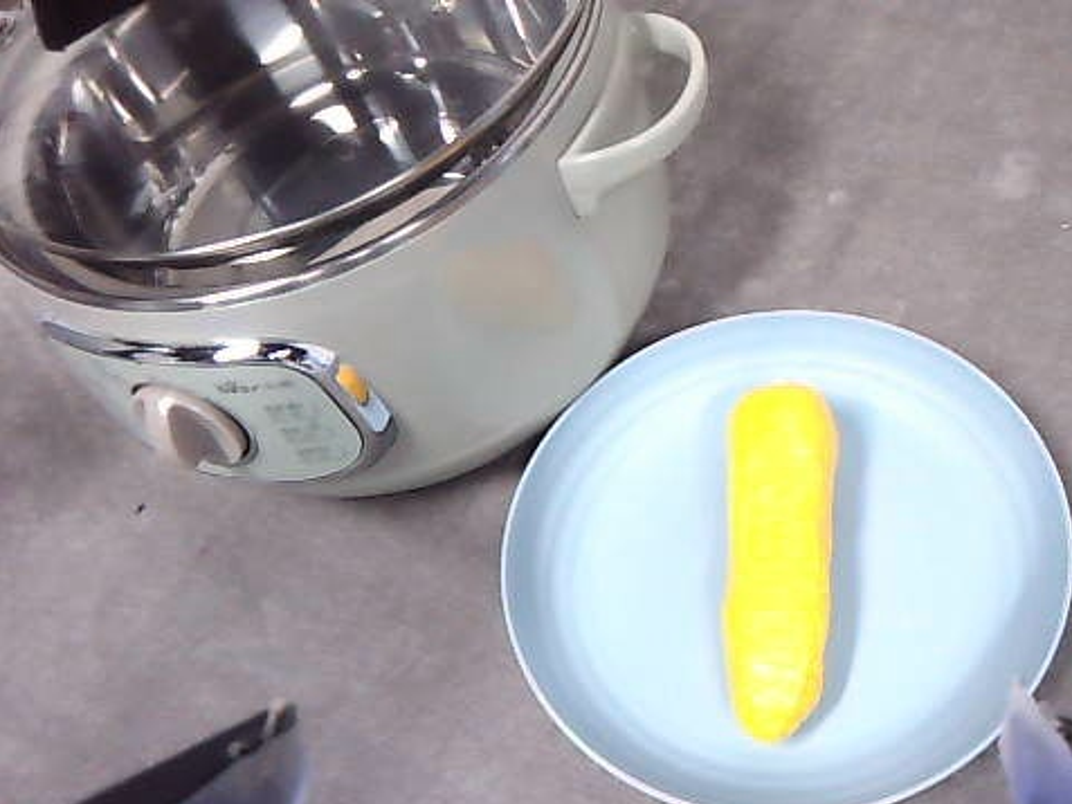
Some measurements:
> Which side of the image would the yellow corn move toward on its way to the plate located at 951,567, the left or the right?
right
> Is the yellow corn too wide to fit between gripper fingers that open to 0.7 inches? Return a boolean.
True
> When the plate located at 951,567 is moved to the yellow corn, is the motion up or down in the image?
up
